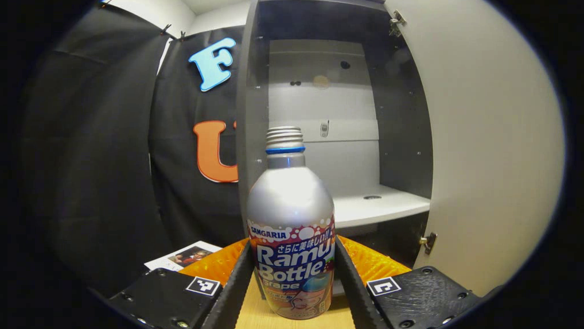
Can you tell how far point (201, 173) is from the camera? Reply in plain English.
In this image, the depth of point (201, 173) is roughly 685 millimeters.
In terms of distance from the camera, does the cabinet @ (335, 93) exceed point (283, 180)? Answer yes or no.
Yes.
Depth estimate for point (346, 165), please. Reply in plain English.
In camera coordinates, point (346, 165) has a depth of 512 millimeters.
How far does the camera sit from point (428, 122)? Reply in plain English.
In this image, the depth of point (428, 122) is roughly 282 millimeters.
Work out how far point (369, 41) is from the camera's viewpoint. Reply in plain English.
The estimated depth of point (369, 41) from the camera is 438 millimeters.
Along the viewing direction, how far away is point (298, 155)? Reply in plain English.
Point (298, 155) lies at roughly 115 millimeters from the camera.
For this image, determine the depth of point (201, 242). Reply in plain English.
The distance from the camera to point (201, 242) comes out to 520 millimeters.
